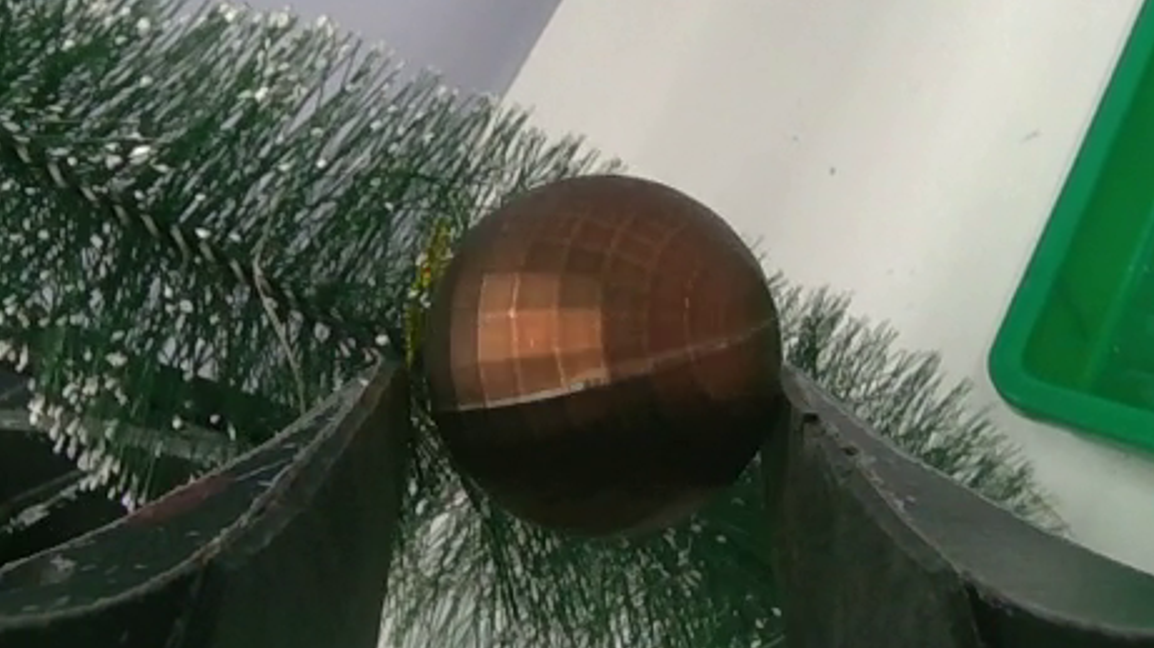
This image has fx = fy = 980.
**Question:** For my lab report, what is the width of the brown faceted ball near (602, 349)?
A. 4.9 cm
B. 8.9 cm
**Answer:** A.

**Question:** Range to the brown faceted ball near (602, 349)?
A. 12.7 cm
B. 24.1 cm
**Answer:** A.

